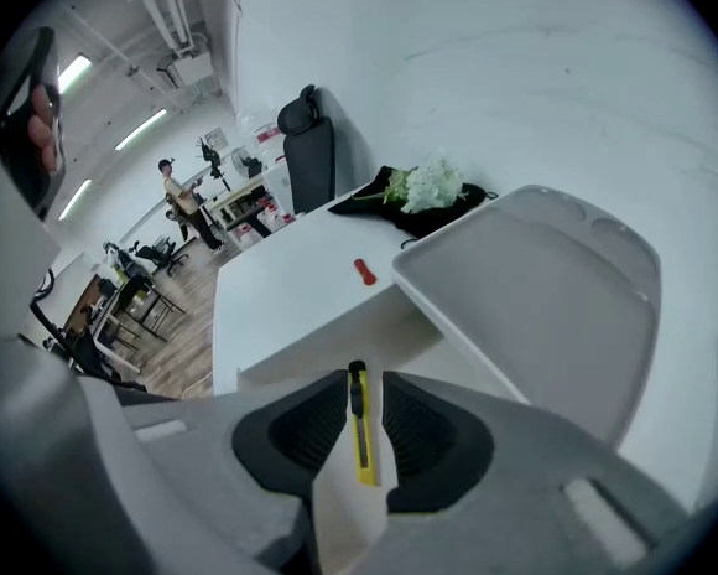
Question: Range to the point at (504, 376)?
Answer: 3.0 in

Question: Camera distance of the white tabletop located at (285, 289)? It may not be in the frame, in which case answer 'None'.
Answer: 11.9 in

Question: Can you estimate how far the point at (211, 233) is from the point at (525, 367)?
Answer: 156.4 in

